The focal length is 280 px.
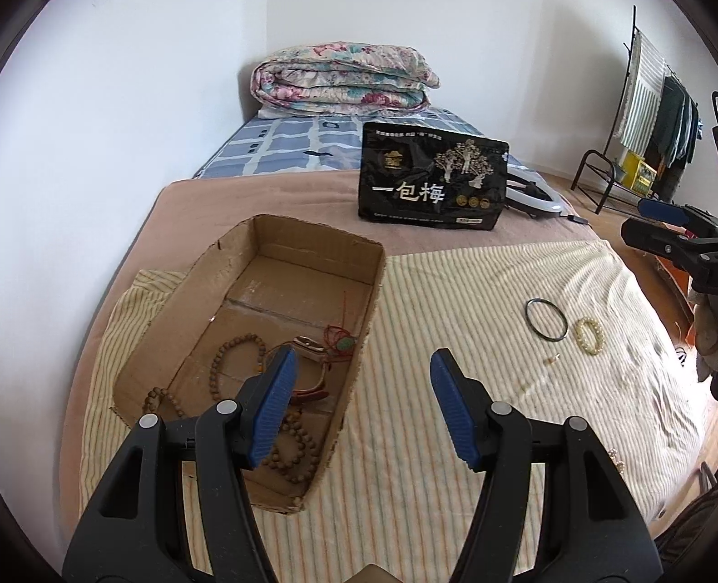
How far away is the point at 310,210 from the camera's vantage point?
17.00 inches

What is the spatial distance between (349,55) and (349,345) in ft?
3.363

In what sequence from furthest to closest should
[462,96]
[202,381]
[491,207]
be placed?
[462,96] > [491,207] > [202,381]

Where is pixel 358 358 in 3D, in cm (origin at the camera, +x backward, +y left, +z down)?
(-20.0, 0.0, 4.9)

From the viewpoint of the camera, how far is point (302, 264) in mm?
330

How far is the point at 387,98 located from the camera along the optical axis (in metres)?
0.911

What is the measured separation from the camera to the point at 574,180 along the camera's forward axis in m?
1.467

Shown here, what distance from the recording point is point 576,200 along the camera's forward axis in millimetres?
1402

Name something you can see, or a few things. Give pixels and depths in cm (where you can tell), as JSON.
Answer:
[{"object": "striped cloth", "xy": [428, 403], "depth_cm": 23.4}, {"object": "cardboard box", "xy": [308, 286], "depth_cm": 31.0}, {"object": "red cord pendant", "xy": [343, 344]}]

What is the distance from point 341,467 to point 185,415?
0.465ft

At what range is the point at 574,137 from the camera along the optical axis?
140.7cm

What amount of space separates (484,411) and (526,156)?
7.060 feet

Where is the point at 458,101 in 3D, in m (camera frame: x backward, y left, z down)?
(-1.310, -0.591, -1.125)

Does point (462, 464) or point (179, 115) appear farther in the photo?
point (179, 115)

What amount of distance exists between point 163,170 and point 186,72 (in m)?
0.264

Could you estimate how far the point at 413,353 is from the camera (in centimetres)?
26.9

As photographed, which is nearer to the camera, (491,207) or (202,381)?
(202,381)

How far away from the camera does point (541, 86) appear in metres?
1.162
